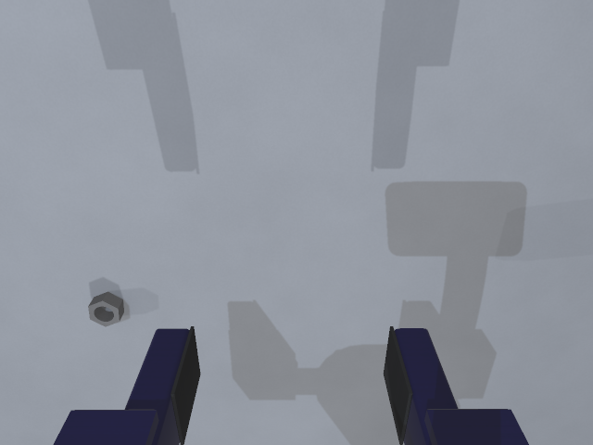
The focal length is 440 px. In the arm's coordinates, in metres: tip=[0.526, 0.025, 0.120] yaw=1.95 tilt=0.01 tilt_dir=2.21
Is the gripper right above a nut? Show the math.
Nut: at (103, 313)
Going straight down, the gripper lands at: (291, 269)
Error right in the picture ≈ -0.085 m
Error up in the picture ≈ -0.022 m
Picture right, in the arm's axes = (cos(yaw), sin(yaw)) = (cos(1.95), sin(1.95)) = (-0.370, 0.929)
Picture up, in the arm's axes = (-sin(yaw), cos(yaw)) = (-0.929, -0.370)
Move = error right × picture right + error up × picture up = -0.085 × (-0.370, 0.929) + (-0.022) × (-0.929, -0.370) = (0.052, -0.071) m
New position = tip + move = (0.526, 0.025) + (0.052, -0.071) = (0.578, -0.046) m
Length of the move = √(0.052² + (-0.071)²) = 0.088 m
Lined up (within 0.02 m)? 0.088 ≥ 0.02, so no
